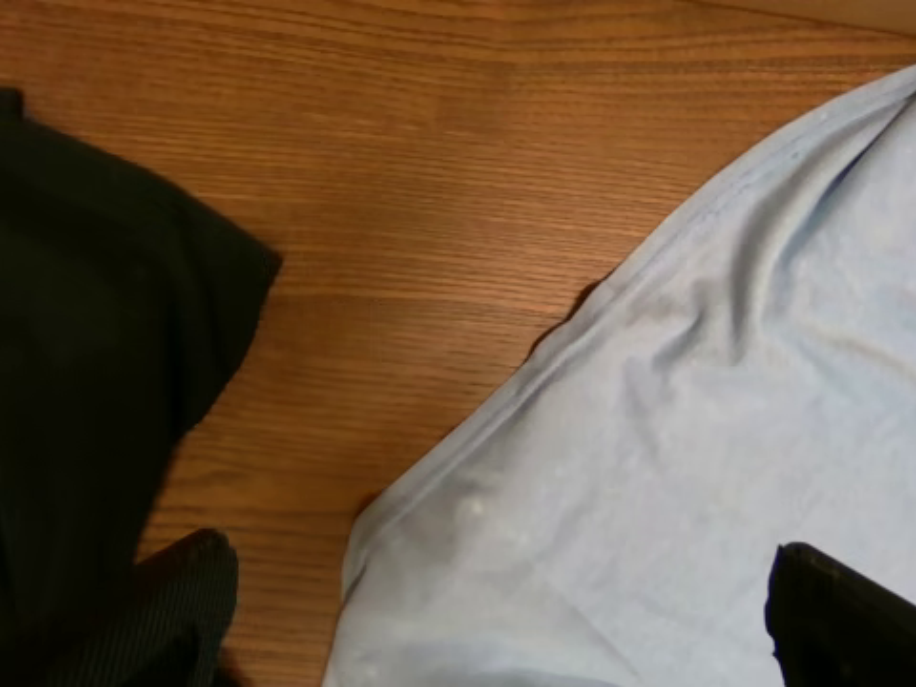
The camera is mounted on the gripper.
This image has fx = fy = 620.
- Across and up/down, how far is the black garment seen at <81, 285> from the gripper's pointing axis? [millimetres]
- The in-plane displacement from the gripper axis to the black garment seen at <81, 285> amounts to 189 mm to the left and 24 mm down.
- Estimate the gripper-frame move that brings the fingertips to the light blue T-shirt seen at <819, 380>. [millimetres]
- The hand-frame displacement from the fingertips to the light blue T-shirt seen at <819, 380> is 161 mm to the right, 83 mm down and 206 mm forward.
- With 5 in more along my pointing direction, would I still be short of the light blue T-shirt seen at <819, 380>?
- Yes
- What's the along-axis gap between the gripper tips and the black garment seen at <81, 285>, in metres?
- Roughly 0.186 m ahead of the tips.
